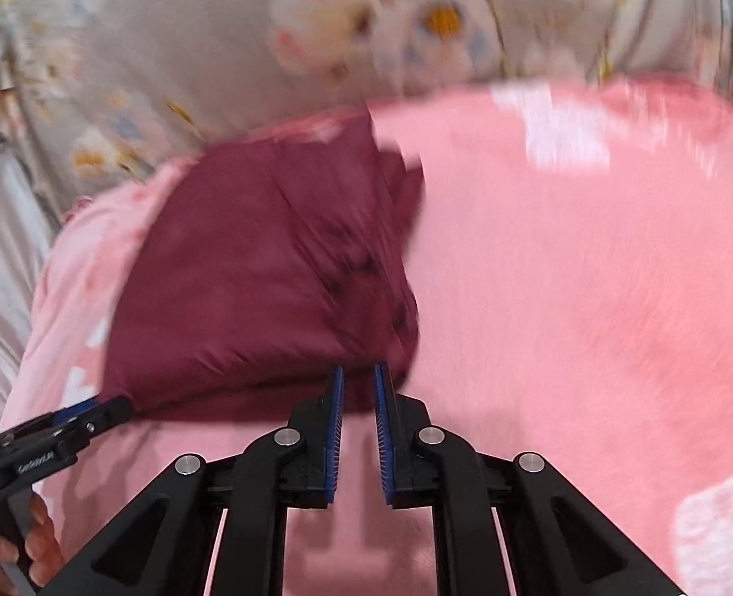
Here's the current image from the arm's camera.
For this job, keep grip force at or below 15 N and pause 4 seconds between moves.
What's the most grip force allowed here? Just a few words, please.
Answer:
15 N
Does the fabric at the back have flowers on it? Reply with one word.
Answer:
Yes
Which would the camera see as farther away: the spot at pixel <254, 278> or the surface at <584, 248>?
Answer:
The surface at <584, 248>.
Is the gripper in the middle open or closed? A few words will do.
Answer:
Slightly open, with a narrow gap
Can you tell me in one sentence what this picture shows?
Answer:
A black gripper with blue-lined jaws points at a folded maroon cloth item lying on a pink blanket, with floral fabric behind it and part of another gripper held by a hand at the left.
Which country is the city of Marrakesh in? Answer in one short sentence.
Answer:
Marrakesh is in Morocco.
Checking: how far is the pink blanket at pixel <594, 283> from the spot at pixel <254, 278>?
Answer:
20.1 centimeters.
